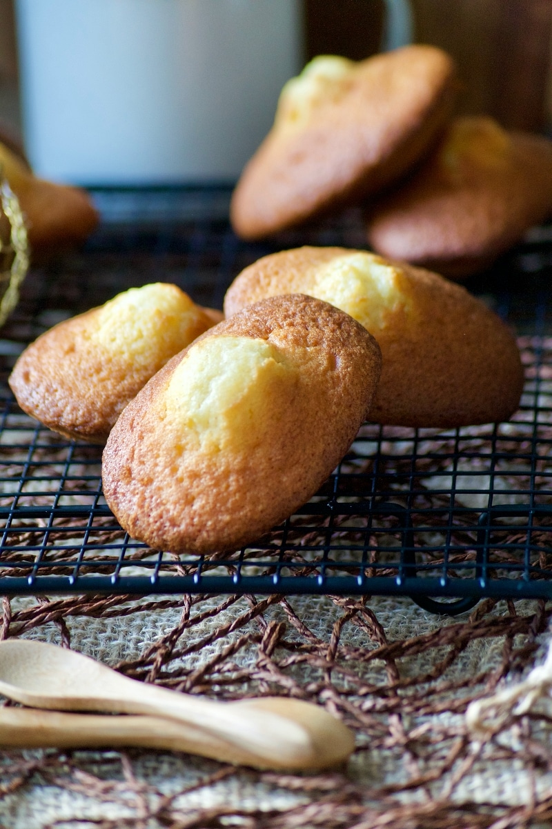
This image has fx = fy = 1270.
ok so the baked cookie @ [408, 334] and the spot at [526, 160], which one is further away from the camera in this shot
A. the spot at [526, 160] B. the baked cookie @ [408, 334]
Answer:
A. the spot at [526, 160]
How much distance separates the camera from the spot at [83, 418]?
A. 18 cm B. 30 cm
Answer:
B. 30 cm
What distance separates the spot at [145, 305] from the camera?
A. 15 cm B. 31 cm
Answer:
B. 31 cm
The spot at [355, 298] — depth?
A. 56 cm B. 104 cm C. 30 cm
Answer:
C. 30 cm
